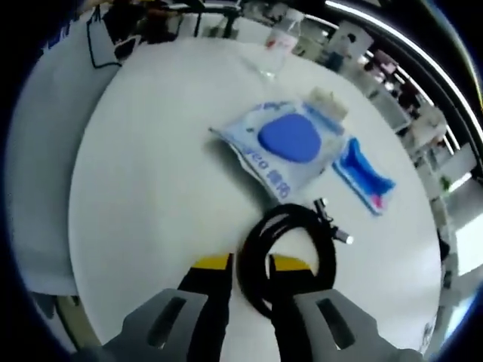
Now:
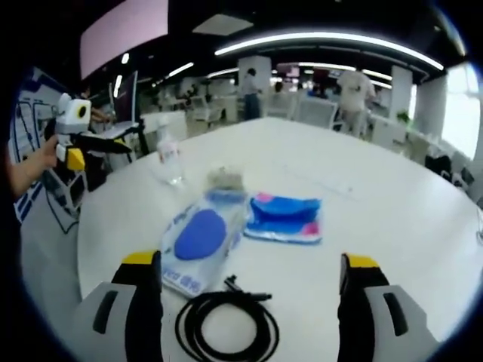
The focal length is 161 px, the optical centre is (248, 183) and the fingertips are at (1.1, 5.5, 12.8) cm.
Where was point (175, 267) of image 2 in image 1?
[260, 153]
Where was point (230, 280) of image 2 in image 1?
[321, 203]
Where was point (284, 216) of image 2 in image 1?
[365, 173]
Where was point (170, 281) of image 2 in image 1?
[254, 168]
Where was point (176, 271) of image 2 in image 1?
[263, 158]
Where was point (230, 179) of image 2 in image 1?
[334, 108]
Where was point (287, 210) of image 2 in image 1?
[371, 171]
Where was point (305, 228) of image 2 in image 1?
[374, 196]
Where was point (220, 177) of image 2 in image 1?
[325, 100]
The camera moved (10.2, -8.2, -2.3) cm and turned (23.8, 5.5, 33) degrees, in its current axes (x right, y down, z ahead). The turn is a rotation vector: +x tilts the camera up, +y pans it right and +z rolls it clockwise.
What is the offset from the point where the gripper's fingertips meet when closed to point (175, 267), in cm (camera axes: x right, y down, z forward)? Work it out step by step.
Same point in image 1: (260, 153)
Lens distortion: too large to triangulate
Depth by eye: about 19.1 cm
Right of the camera: about -10.6 cm
Down from the camera: about 12.1 cm
From the fingertips = (right, down, depth) - fingertips = (-10.6, 12.1, 19.1) - (1.1, 5.5, 12.8) = (-11.7, 6.6, 6.3) cm
Between the fingers? no
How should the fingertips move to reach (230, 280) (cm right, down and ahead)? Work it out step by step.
Same point in image 1: (321, 203)
Lens distortion: too large to triangulate
Depth by eye: about 17.5 cm
Right of the camera: about -2.3 cm
Down from the camera: about 12.3 cm
From the fingertips = (right, down, depth) - fingertips = (-2.3, 12.3, 17.5) - (1.1, 5.5, 12.8) = (-3.4, 6.8, 4.7) cm
Between the fingers? no
